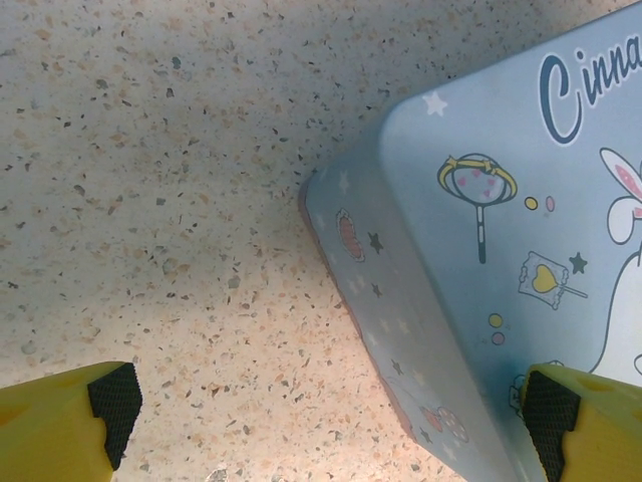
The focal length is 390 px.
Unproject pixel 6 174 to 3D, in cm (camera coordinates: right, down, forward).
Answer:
(-10.1, -2.1, 12.4)

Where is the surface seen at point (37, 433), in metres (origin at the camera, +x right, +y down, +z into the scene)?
(-0.046, 0.032, 0.063)

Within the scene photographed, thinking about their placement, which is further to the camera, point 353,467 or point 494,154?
point 353,467

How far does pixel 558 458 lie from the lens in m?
0.079

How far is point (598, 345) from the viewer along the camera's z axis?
0.100 metres

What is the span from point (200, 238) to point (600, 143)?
0.128m

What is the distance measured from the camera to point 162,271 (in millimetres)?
137

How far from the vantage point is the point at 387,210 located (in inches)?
3.56

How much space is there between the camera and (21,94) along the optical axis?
0.416 ft

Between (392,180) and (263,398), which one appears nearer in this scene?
(392,180)

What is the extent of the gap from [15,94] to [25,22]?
0.025 m

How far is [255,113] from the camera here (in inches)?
5.98

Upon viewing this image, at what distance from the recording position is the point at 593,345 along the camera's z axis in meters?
0.100

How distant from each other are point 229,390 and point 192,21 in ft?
0.453

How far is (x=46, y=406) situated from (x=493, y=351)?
0.298 feet

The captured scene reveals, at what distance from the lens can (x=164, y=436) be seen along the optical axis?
0.134m

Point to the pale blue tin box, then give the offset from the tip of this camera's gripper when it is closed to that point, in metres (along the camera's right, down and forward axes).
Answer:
(471, 251), offset (0.033, -0.032, -0.004)

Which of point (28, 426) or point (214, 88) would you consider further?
point (214, 88)
